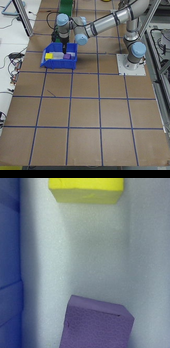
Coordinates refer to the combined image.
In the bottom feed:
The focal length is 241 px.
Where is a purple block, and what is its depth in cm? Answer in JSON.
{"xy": [95, 339], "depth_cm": 21.3}
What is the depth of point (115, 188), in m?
0.20
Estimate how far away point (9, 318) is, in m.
0.23
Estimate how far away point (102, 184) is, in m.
0.20
